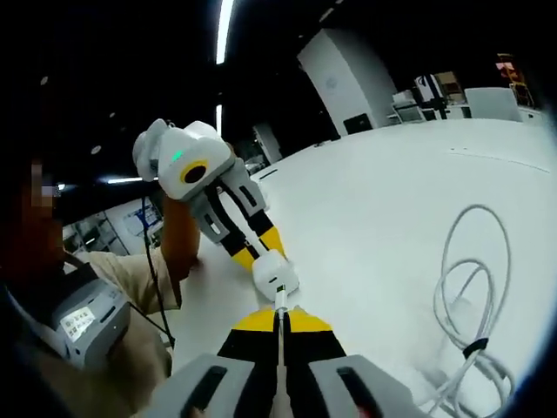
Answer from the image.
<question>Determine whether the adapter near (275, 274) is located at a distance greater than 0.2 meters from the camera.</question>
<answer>nope</answer>
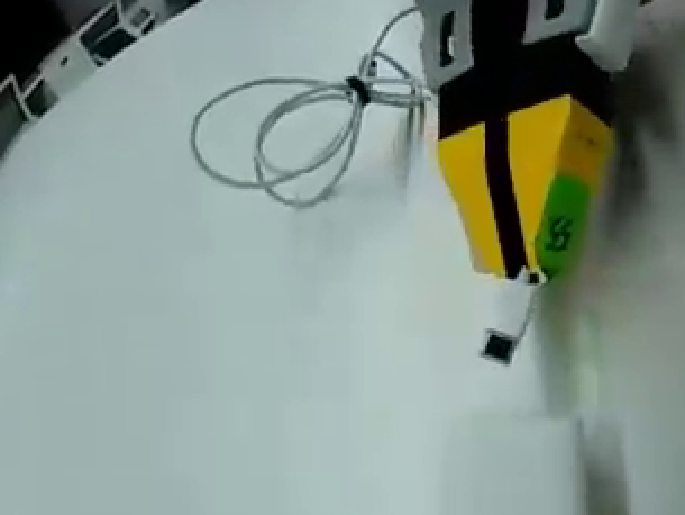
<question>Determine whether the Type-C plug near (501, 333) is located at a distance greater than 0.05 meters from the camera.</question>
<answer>yep</answer>
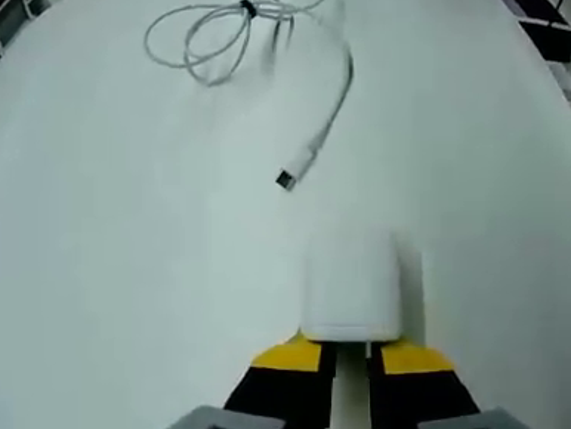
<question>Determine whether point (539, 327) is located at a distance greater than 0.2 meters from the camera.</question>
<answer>nope</answer>
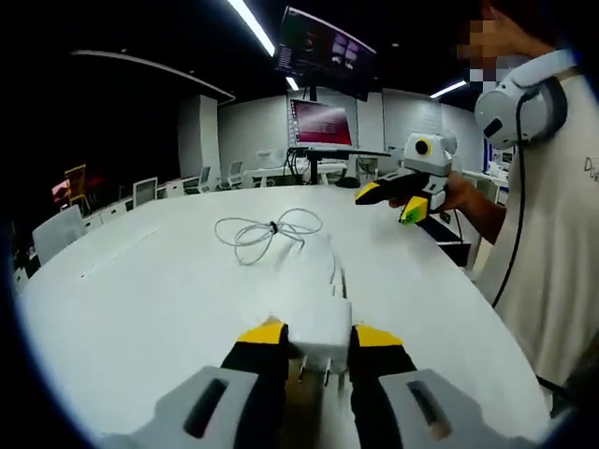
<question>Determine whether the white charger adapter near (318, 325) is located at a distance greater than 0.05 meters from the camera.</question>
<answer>yep</answer>
